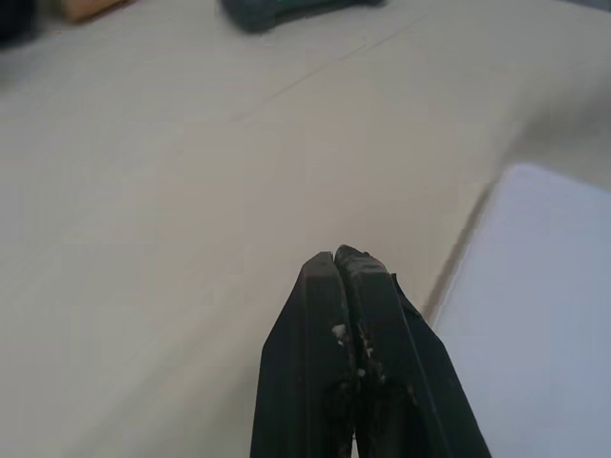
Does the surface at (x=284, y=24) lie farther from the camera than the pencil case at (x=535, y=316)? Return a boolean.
True
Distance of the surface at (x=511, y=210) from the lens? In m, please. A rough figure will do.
Estimated at 0.24 metres.
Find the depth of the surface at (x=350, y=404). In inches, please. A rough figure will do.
Roughly 2 inches.
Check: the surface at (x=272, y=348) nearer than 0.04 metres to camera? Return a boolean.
False
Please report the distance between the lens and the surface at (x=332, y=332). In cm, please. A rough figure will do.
The depth is 6 centimetres.
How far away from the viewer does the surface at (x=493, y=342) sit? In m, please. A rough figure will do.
0.18 metres.
